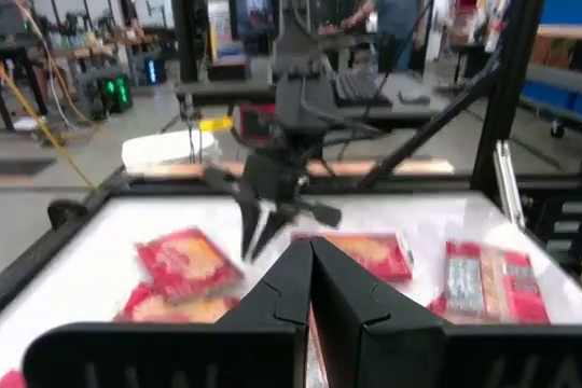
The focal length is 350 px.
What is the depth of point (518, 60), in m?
0.55
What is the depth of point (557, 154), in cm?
289.6
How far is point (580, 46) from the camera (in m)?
2.64
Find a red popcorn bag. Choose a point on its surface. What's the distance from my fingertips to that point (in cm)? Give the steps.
Where the fingertips would meet: pixel (309, 258), depth: about 11.0 cm
Red popcorn bag: pixel (492, 291), depth: about 39.9 cm
Forward = object depth - fingertip depth = 39.9 - 11.0 = 28.9 cm
Right of the fingertips: about 23.7 cm
Down from the fingertips: about 8.9 cm
Total distance = sqrt(forward^2 + right^2 + down^2) = sqrt(28.9^2 + 23.7^2 + 8.9^2) = 38.4 cm
